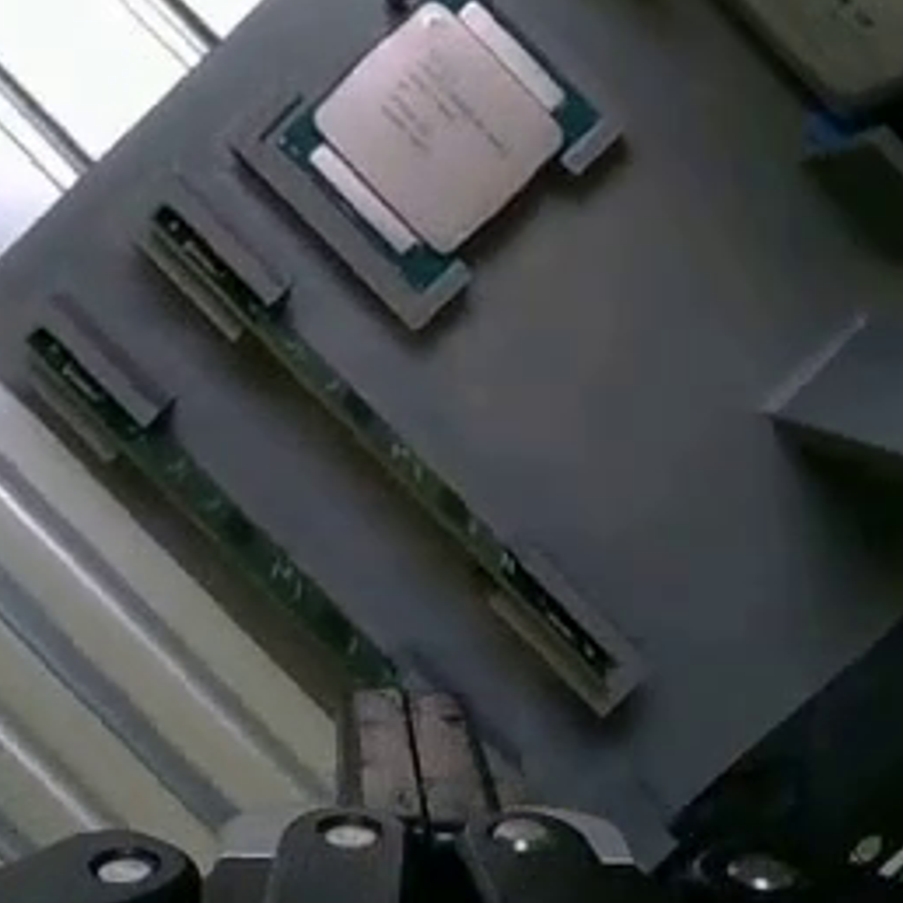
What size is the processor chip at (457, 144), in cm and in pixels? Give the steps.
Real size ≈ 4.3 cm
Opposite edges: (368, 55), (514, 201)
Size in pixels = √((514 - 368)² + (201 - 55)²) = 206 px
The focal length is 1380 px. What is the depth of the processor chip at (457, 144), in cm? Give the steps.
Distance from the camera = focal length × real size / size in pixels = 1380 × 4.3 / 206 = 28.8 cm
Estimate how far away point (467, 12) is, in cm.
29.1
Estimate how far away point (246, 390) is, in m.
0.308
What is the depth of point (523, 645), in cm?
30.9
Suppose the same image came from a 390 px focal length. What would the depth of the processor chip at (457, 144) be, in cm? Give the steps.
Distance from the camera = focal length × real size / size in pixels = 390 × 4.3 / 206 = 8.1 cm
